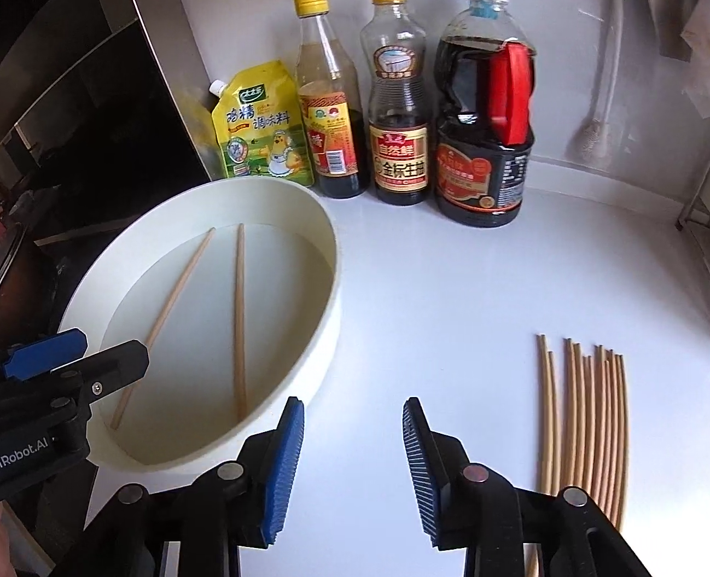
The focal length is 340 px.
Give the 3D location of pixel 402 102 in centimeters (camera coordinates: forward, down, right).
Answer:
(28.8, -18.1, 4.5)

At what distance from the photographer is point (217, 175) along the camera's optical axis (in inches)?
16.42

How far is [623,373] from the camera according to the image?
0.215 m

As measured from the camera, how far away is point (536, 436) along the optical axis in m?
0.203

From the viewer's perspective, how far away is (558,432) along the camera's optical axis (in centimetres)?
19.9

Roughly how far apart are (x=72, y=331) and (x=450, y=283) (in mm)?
301

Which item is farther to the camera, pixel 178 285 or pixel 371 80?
pixel 178 285

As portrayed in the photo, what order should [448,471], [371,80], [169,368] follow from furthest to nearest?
[371,80] → [169,368] → [448,471]

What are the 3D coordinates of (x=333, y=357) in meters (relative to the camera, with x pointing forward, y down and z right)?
(0.269, 0.056, -0.017)

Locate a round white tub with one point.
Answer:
(318, 233)

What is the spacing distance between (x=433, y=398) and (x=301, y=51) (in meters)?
0.343

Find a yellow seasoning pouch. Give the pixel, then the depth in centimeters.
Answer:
(263,129), 39.0 centimeters

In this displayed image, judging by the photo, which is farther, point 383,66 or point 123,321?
point 123,321

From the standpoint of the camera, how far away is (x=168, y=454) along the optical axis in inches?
8.07

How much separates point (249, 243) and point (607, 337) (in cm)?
36.0

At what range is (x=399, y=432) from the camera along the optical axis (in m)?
0.223

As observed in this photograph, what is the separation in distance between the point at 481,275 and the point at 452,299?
4.1cm

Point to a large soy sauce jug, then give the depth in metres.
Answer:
(485, 129), 0.267 metres

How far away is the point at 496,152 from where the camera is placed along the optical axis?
269 mm

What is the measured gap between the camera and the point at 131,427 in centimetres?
22.1
